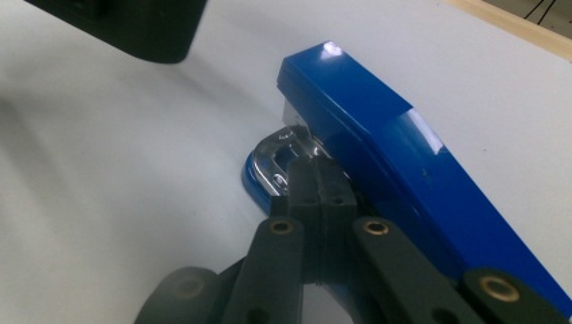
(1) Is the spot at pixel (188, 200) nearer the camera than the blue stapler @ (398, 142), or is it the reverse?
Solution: The blue stapler @ (398, 142).
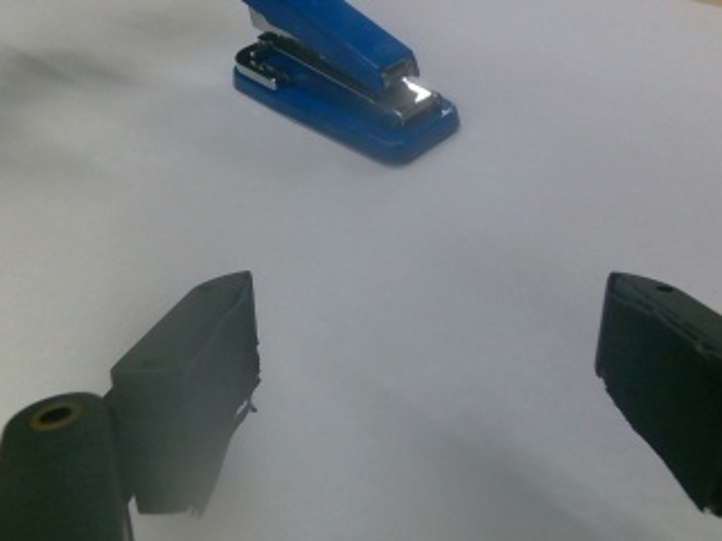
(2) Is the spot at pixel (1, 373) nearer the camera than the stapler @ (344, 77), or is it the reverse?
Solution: The spot at pixel (1, 373).
